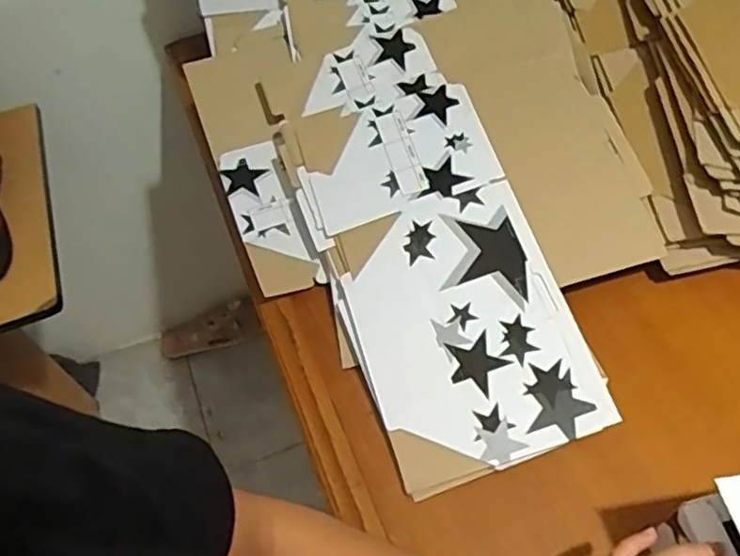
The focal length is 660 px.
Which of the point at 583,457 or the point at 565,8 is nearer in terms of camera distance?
the point at 583,457

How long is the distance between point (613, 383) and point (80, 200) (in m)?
0.944

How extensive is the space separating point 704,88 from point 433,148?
28.5 centimetres

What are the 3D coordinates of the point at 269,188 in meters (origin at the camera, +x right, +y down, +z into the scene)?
(-0.118, -0.105, 0.779)

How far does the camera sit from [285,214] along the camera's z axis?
76.2 cm

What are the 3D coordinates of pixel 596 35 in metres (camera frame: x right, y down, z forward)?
(0.275, -0.294, 0.805)

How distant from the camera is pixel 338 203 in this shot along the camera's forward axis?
727 mm

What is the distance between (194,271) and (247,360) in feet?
0.871

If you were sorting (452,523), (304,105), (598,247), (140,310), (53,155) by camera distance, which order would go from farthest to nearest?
(140,310), (53,155), (304,105), (598,247), (452,523)

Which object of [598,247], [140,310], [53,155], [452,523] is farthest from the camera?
[140,310]

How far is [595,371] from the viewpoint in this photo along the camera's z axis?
2.006 ft

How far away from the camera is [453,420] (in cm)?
61.2

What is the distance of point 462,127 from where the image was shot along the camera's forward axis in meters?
0.741

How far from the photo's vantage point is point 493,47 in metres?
0.792

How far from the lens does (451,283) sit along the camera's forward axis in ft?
2.195

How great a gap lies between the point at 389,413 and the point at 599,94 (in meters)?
0.436

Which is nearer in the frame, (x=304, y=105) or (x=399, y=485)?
(x=399, y=485)

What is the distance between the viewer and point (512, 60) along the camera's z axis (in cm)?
78.2

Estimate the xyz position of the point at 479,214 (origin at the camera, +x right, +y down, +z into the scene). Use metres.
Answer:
(0.115, -0.067, 0.696)

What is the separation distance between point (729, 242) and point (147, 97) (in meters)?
0.836

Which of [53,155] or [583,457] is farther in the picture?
[53,155]

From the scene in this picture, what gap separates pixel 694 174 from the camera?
2.203 feet

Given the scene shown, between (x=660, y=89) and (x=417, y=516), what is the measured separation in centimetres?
52.4
